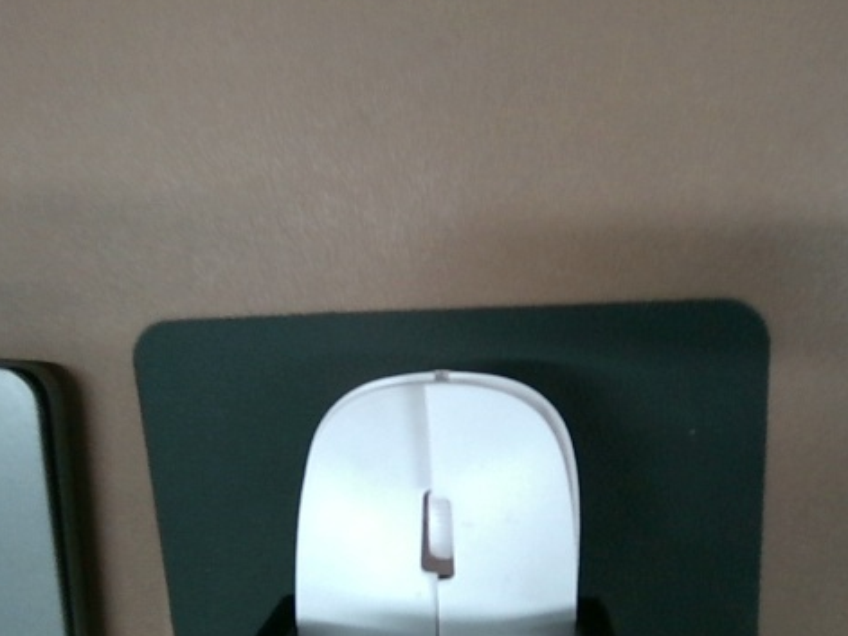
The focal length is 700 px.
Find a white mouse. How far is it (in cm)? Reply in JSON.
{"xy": [436, 555], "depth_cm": 14.2}
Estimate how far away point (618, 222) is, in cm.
16.5
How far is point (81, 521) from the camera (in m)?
0.193
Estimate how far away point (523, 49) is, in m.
0.160
